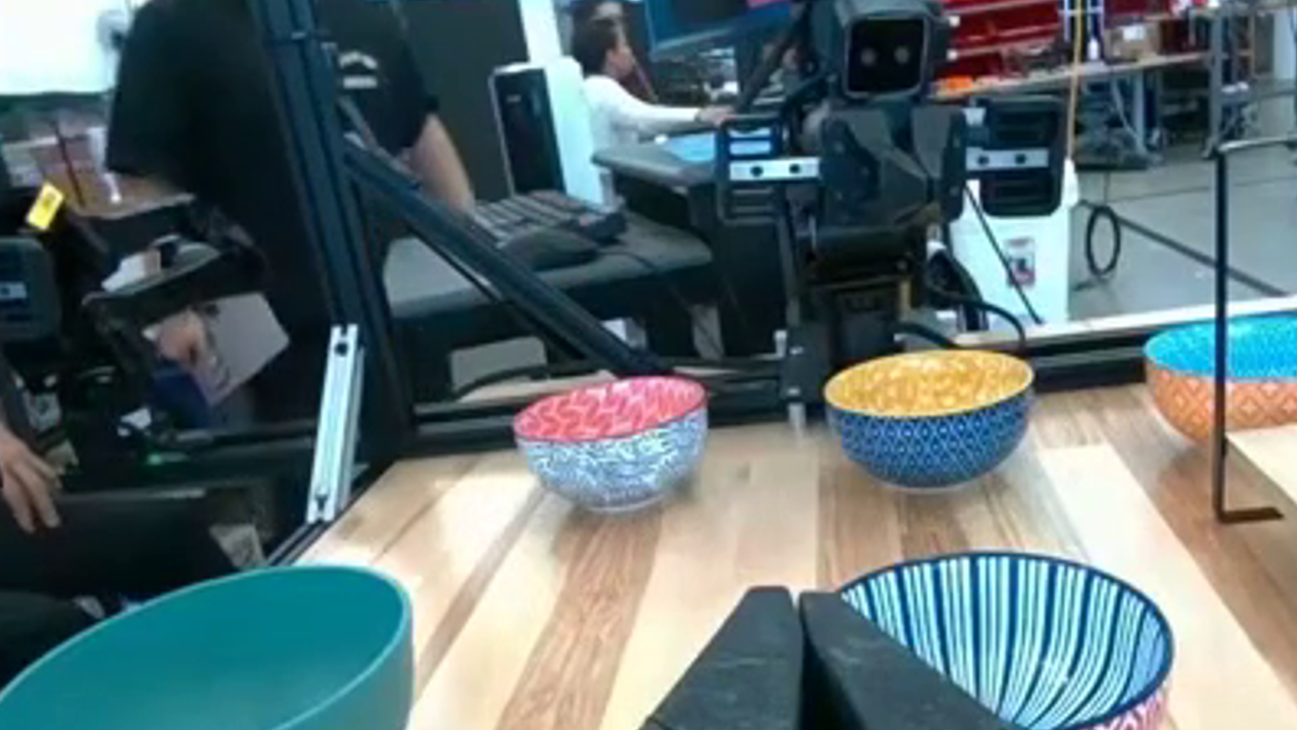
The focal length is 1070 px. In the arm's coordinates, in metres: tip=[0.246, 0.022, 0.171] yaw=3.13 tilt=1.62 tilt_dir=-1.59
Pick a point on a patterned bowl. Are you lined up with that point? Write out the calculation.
Patterned bowl: pixel (1013, 656)
Going straight down, the gripper lands: below the image
Error right in the image ≈ 0.083 m
Error up in the image ≈ 0.258 m
Image right, in the arm's axes = (cos(yaw), sin(yaw)) = (cos(3.13), sin(3.13)) = (-1.000, 0.012)
Image up, in the arm's axes = (-sin(yaw), cos(yaw)) = (-0.012, -1.000)
Move = error right × image right + error up × image up = 0.083 × (-1.000, 0.012) + 0.258 × (-0.012, -1.000) = (-0.086, -0.257) m
Goal = tip + move = (0.246, 0.022) + (-0.086, -0.257) = (0.160, -0.235) m
Distance to move = √((-0.086)² + (-0.257)²) = 0.271 m
Lined up (within 0.02 m)? 0.271 ≥ 0.02, so no
